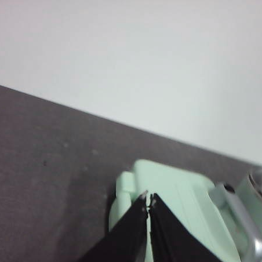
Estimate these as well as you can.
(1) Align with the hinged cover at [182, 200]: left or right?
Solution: Hmm, right.
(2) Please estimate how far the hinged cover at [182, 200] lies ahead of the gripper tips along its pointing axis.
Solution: Around 249 mm to go.
